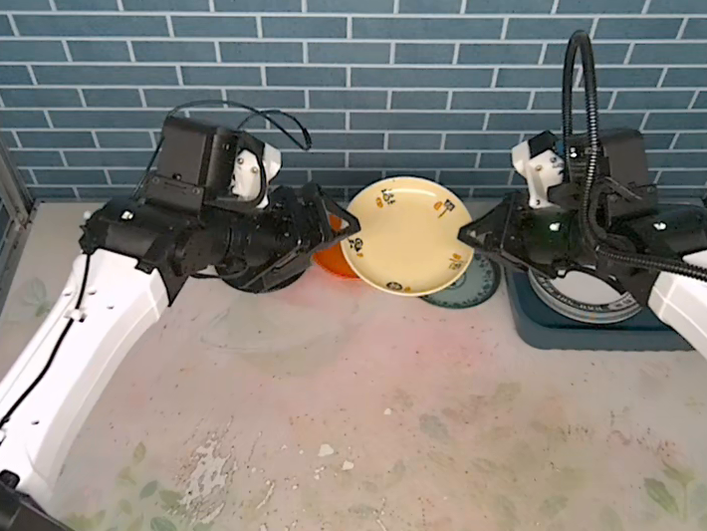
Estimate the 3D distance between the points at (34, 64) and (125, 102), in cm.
13.8
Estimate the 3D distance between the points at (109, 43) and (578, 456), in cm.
86.7
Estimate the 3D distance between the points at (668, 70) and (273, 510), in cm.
84.5
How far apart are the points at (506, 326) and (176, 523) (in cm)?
53.5
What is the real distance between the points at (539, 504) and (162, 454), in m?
0.483
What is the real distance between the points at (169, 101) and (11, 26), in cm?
23.8
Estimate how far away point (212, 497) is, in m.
0.915
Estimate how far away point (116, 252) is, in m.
0.547
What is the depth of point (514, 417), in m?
0.989
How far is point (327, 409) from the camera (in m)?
1.000
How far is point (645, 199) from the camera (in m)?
0.649
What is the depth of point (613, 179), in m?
0.640
